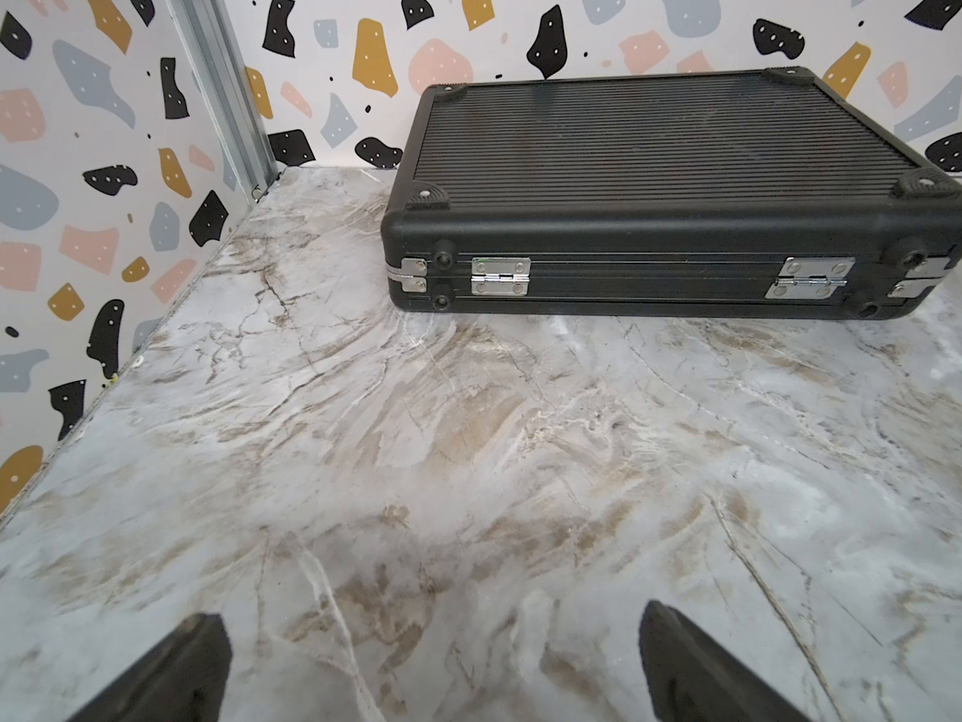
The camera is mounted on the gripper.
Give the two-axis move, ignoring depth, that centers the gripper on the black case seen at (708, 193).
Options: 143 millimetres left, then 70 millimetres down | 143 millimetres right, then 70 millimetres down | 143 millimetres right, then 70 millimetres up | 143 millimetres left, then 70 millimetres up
143 millimetres right, then 70 millimetres up
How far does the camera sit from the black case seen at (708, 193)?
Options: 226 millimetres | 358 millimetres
226 millimetres
